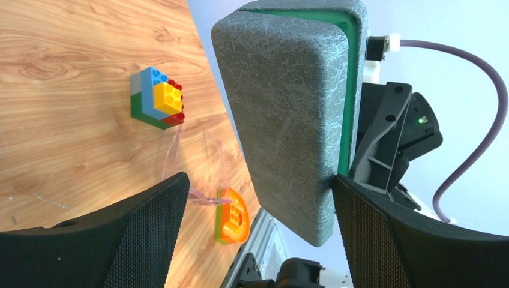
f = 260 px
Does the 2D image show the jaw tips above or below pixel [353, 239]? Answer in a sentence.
The jaw tips appear above pixel [353, 239] in the 2D image.
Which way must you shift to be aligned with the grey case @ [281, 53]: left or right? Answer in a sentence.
It's right for the grey case.
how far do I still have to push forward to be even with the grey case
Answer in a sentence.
That'd be 19 millimeters.
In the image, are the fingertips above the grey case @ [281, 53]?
No.
